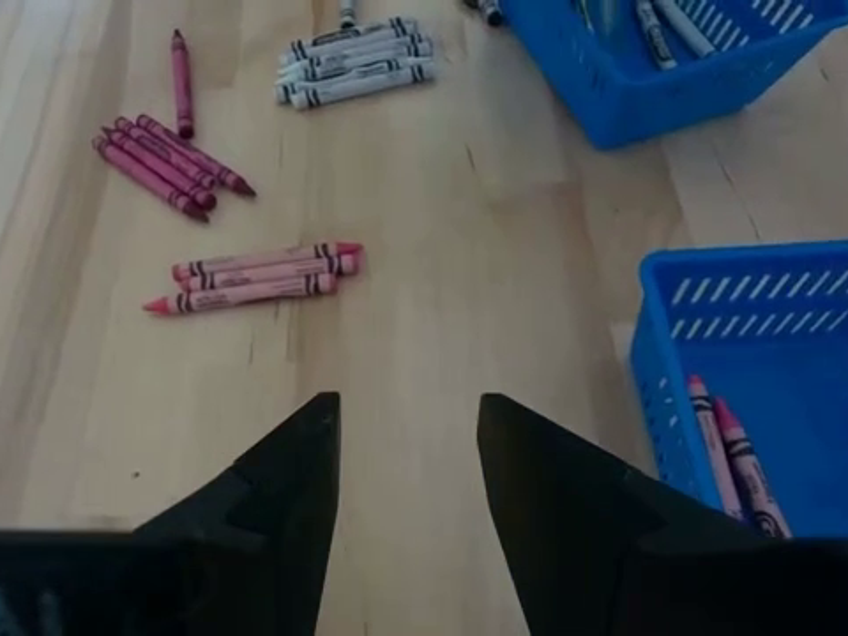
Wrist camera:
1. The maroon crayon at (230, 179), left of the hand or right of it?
Hmm, left.
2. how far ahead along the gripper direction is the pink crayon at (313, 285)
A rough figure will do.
Looks like 16 cm.
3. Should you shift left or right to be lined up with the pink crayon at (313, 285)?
left
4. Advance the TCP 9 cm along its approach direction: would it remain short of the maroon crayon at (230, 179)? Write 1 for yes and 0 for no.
1
